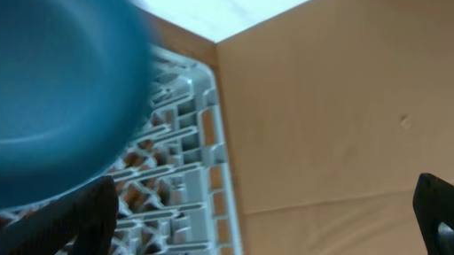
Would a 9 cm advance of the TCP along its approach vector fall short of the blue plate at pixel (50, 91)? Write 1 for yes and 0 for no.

1

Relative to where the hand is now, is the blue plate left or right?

Left.

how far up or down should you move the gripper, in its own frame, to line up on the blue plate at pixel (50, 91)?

Down 2.4 cm.

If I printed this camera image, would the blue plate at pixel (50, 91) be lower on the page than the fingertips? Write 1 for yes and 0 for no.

0.

